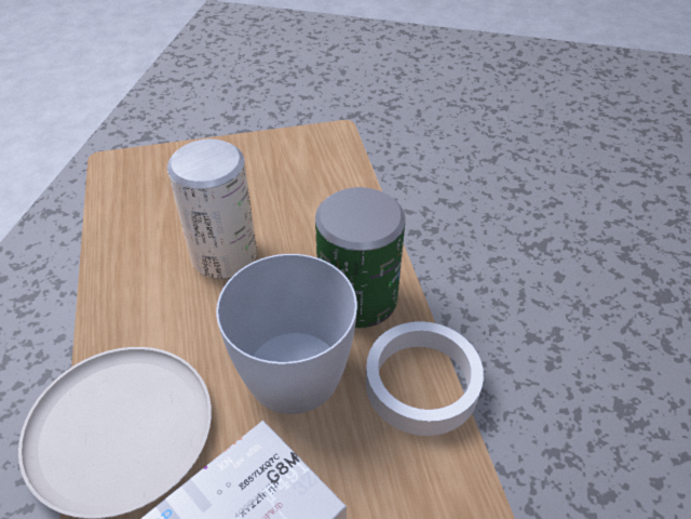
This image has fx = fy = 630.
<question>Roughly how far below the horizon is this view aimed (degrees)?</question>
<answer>47 deg.</answer>
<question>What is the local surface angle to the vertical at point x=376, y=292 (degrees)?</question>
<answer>0 deg.</answer>
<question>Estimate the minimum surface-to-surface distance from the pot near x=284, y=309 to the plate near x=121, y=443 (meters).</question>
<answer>0.03m.</answer>
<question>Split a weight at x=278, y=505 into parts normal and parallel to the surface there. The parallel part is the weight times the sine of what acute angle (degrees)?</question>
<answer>0 deg.</answer>
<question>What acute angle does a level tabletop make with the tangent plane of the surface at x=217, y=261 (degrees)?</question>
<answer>90 deg.</answer>
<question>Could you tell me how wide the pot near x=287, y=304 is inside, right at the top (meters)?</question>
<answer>0.10m.</answer>
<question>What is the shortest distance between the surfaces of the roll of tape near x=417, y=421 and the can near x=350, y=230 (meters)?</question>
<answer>0.02m.</answer>
